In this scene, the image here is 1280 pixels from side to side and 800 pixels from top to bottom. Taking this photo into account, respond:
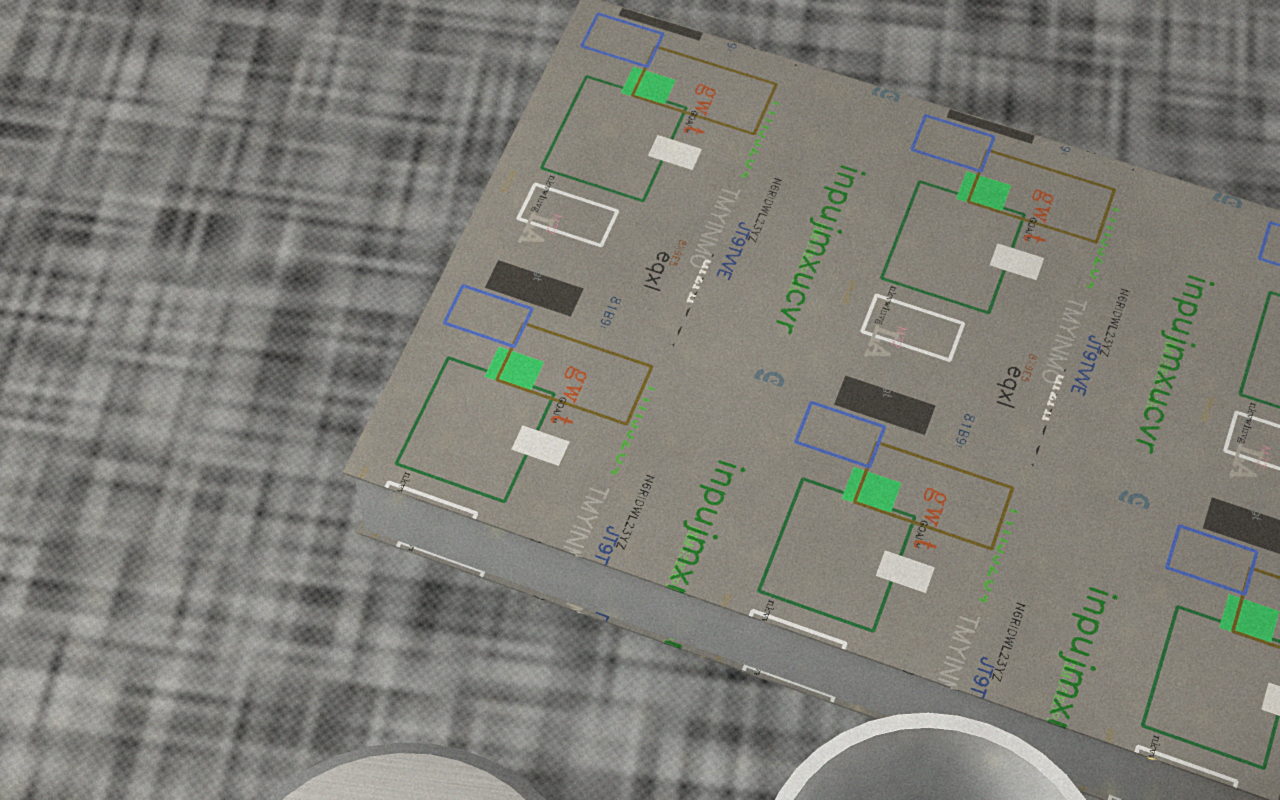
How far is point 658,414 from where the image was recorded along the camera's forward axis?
0.555m

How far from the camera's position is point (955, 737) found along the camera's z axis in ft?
1.431

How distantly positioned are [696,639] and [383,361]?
0.373 ft

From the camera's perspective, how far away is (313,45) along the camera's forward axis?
650 millimetres

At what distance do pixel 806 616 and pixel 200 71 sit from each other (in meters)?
0.243

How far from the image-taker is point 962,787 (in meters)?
0.457

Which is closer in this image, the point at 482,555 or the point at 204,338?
the point at 482,555

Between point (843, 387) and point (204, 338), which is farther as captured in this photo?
point (204, 338)

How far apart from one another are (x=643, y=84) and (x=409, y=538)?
0.440ft

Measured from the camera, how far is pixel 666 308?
570mm

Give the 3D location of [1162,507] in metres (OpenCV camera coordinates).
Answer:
(0.123, 0.025, 0.544)

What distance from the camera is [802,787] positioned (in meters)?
0.427

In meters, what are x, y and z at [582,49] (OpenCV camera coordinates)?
(-0.015, -0.092, 0.608)

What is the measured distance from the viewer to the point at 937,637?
52.7 cm

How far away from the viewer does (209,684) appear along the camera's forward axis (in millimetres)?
556

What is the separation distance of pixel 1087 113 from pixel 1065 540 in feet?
0.502

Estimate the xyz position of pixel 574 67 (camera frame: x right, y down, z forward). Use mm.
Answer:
(-17, -87, 605)

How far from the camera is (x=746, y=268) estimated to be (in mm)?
575

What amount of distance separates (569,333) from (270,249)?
0.099 metres

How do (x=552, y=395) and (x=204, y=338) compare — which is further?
(x=204, y=338)

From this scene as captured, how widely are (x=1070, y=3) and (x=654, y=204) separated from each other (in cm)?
15.5
